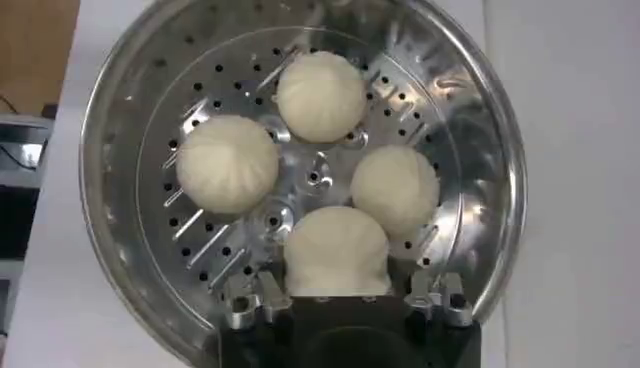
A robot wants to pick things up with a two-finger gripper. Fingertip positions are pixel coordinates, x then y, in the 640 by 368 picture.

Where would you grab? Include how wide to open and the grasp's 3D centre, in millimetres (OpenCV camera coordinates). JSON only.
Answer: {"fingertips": [[169, 183], [285, 151]], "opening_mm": 90, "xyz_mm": [-71, -17, 251]}

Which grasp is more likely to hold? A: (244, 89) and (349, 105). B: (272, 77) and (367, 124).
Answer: B

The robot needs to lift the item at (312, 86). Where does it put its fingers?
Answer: [[268, 81], [368, 123]]

